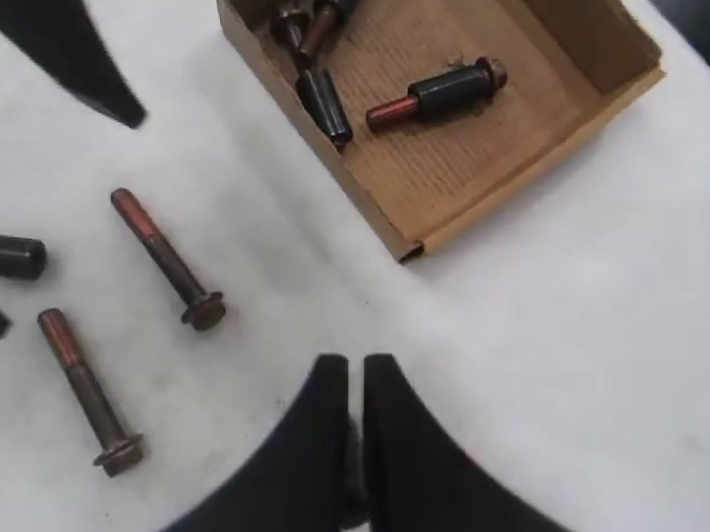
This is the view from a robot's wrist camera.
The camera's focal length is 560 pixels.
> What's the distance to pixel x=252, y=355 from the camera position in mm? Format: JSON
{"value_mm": 256}
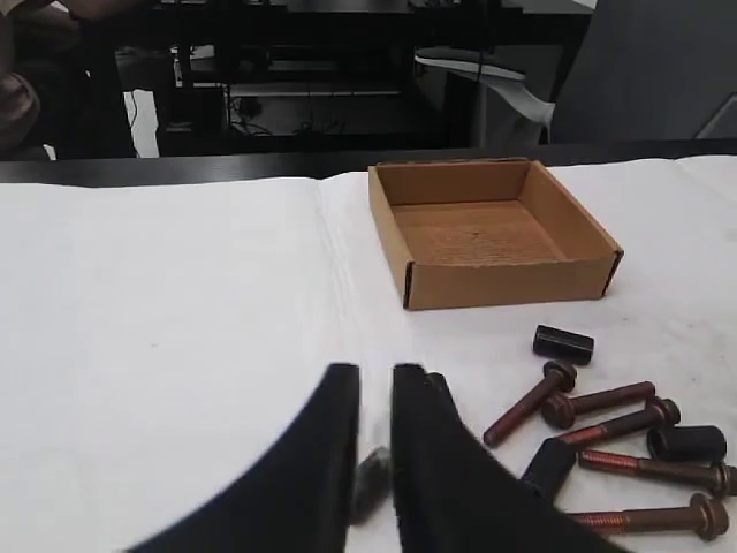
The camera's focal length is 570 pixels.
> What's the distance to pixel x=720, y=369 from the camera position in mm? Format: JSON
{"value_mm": 358}
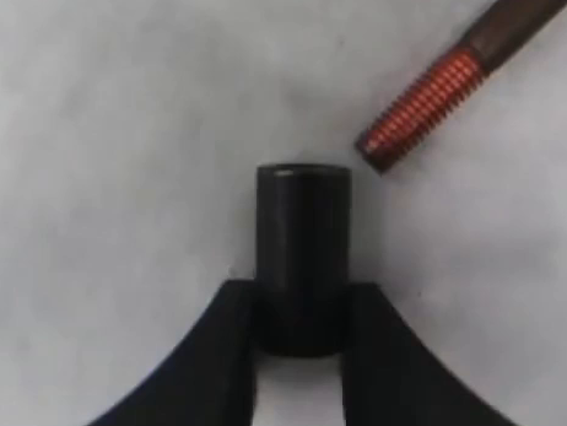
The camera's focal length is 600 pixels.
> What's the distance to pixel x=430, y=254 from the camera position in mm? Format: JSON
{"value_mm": 125}
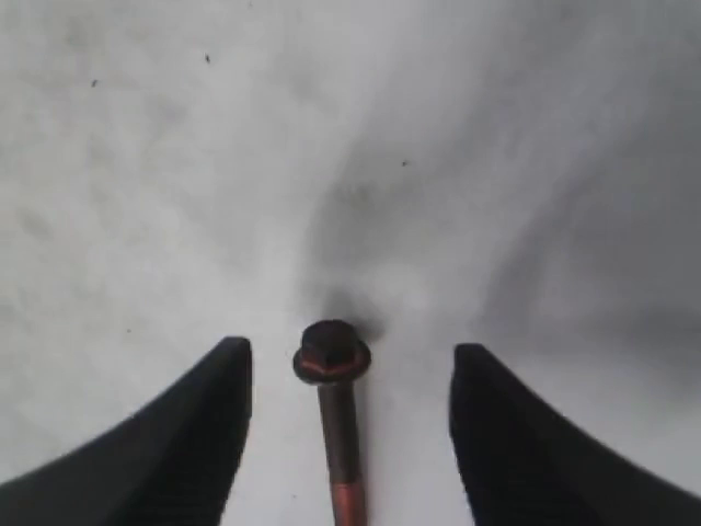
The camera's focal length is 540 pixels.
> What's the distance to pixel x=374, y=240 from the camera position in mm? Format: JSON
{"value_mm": 137}
